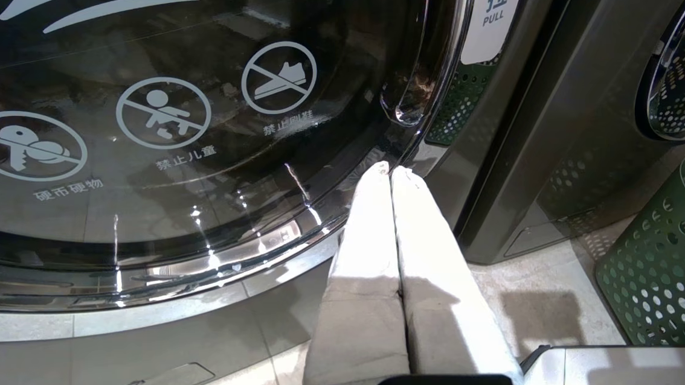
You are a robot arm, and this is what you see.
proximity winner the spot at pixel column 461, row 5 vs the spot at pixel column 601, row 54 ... the spot at pixel column 461, row 5
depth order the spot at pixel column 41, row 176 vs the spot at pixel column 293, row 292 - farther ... the spot at pixel column 293, row 292
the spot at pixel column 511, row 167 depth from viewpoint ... 532 mm
